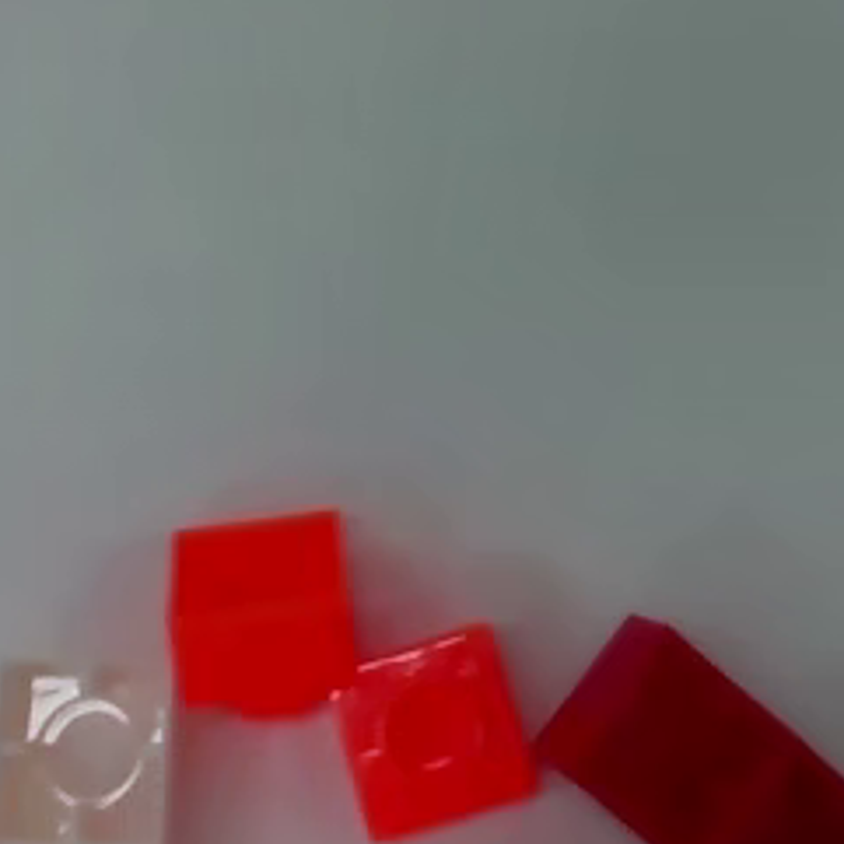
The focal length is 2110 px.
Query: The small red block near <257, 590> width? Roughly is fine.
Result: 15 millimeters
